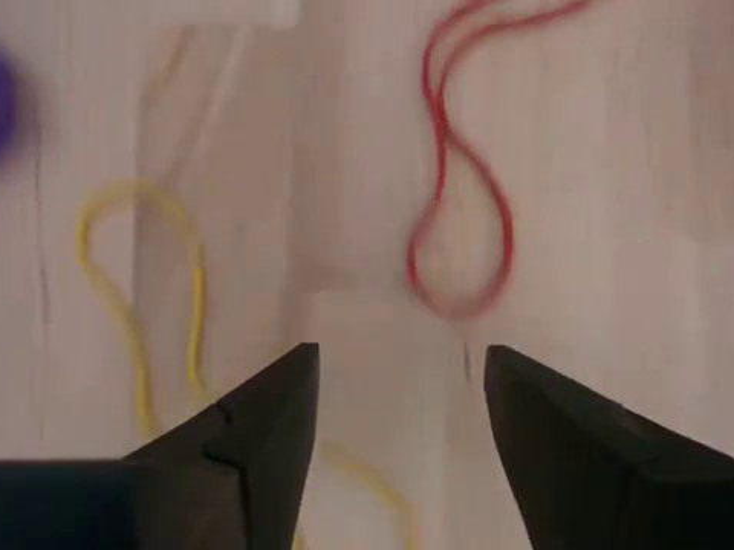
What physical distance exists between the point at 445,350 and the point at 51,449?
0.117 m

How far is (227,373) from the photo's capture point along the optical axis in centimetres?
14.2

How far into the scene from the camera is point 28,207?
14.2cm

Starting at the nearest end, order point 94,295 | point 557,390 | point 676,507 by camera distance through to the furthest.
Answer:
point 676,507
point 557,390
point 94,295

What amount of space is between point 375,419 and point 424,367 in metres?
0.021

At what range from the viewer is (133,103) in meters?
0.144

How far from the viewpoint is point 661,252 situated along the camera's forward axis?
14.7 cm

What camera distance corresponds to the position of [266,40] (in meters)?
0.145

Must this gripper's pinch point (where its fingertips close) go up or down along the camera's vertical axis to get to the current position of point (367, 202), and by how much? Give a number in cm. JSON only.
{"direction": "up", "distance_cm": 4.0}

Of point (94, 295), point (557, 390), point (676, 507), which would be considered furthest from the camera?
point (94, 295)

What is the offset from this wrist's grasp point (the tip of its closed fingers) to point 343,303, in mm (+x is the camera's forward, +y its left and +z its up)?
(34, 17, 11)

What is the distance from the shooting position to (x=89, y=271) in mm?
142

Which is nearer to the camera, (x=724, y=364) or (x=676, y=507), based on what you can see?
(x=676, y=507)

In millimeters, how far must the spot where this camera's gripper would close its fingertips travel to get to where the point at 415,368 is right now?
35

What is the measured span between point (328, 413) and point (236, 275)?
0.156ft

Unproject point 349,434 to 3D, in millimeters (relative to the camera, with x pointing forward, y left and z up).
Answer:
(142, 5, -46)

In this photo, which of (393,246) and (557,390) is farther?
(393,246)

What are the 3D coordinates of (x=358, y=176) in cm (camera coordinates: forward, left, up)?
(14.5, 0.2, 2.9)

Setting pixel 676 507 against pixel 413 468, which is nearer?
pixel 676 507

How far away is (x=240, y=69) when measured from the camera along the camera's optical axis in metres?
0.145

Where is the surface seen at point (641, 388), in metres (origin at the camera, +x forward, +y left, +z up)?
(0.145, -0.081, -0.033)

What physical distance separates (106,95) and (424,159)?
9.5 cm

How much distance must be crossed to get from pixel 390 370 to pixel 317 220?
1.90 inches

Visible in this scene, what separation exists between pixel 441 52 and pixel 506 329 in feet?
0.275

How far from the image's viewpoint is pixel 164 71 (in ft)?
0.474

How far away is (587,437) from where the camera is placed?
6.7 centimetres

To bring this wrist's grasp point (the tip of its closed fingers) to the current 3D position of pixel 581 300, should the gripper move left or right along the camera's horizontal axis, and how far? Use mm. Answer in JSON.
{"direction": "right", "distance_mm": 53}
